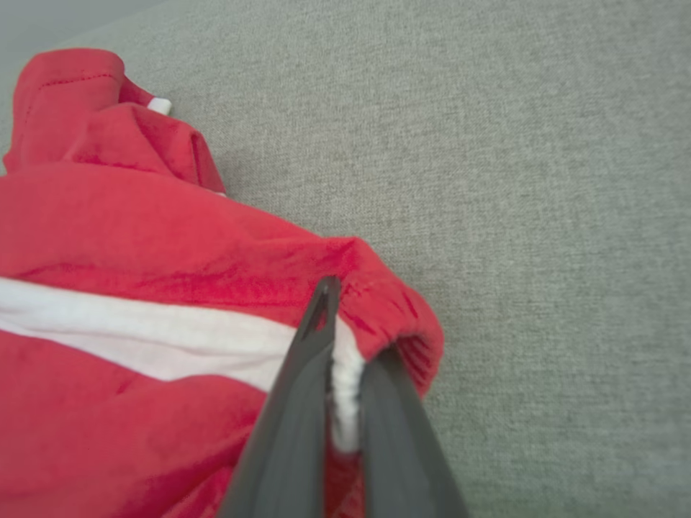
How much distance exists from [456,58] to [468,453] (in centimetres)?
14.4

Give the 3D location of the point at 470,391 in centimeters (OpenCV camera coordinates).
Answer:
(3.6, 3.8, 10.4)

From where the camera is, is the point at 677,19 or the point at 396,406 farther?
the point at 677,19

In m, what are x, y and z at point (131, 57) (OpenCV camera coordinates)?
(-0.133, -0.126, 0.211)

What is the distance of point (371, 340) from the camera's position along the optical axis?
0.234ft

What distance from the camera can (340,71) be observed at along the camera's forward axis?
15.8 centimetres

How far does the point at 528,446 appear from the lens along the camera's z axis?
97 mm

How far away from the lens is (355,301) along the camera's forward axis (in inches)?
3.19

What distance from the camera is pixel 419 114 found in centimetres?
13.9

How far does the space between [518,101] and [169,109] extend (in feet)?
0.523

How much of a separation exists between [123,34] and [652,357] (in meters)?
0.322

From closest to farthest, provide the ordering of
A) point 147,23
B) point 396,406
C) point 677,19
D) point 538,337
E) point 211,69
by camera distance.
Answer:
point 396,406 → point 538,337 → point 677,19 → point 211,69 → point 147,23

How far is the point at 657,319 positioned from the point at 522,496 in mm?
61

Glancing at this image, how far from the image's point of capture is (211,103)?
171 mm

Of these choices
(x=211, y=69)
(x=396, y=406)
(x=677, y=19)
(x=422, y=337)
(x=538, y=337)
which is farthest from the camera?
(x=211, y=69)

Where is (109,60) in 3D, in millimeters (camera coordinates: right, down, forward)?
(-106, -89, 151)

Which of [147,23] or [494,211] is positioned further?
[147,23]

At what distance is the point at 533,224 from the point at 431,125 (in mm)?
53

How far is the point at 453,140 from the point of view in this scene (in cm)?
13.1

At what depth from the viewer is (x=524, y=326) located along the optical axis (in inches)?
4.17

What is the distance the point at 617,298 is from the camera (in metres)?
0.103

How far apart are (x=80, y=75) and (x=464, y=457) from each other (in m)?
0.203
